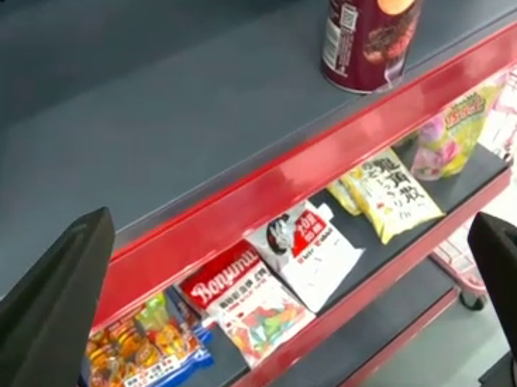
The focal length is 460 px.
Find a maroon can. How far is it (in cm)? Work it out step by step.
Location: (375, 11)
Edge pixels: (326, 32), (410, 41)
Size in pixels = sqrt((410 - 326)^2 + (41 - 32)^2) = 84 px
Physical size: about 6.1 cm
Distance = focal length * physical size / size in pixels = 460 * 6.1 / 84 = 33.4 cm
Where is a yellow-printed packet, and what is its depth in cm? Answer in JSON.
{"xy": [396, 204], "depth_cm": 80.3}
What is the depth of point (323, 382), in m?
1.072
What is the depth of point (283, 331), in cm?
69.0
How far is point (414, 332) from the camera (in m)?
1.172
